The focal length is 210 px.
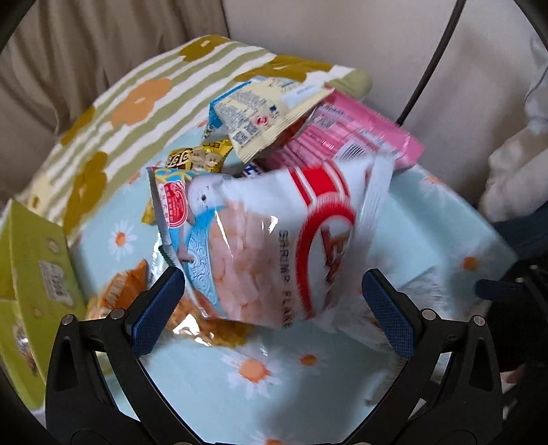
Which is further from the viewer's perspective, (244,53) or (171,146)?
(244,53)

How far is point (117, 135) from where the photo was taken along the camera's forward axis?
0.556m

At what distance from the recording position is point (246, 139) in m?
0.165

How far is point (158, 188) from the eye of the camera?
0.333ft

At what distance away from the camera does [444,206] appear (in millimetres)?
143

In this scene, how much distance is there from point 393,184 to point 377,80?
595 mm

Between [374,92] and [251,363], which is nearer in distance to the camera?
[251,363]

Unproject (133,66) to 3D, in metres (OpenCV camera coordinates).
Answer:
(-0.808, -0.817, 0.785)

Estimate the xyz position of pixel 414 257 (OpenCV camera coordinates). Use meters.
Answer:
(0.140, 0.049, 0.174)

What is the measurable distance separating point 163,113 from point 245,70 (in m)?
0.298

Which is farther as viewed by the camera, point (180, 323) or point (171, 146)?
point (171, 146)

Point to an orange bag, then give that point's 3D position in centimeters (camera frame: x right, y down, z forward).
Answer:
(123, 291), at (-14.2, 7.8, 15.0)

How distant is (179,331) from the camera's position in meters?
0.162

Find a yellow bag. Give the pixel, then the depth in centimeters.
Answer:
(199, 161), 17.1 centimeters

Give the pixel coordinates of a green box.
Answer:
(31, 274)

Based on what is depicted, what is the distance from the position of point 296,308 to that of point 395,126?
16.5 cm

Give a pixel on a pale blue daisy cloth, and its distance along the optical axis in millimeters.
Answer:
(274,377), 146 millimeters

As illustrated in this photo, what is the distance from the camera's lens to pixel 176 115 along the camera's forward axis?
0.545m

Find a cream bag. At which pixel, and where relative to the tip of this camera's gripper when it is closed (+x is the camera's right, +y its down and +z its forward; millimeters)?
(267, 113), offset (-6, -119, 41)

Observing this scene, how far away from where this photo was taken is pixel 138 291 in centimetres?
16.8

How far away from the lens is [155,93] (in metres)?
0.616

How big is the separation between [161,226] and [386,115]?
77.8 cm

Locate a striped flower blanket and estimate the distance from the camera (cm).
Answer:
(137, 103), 60.8 cm
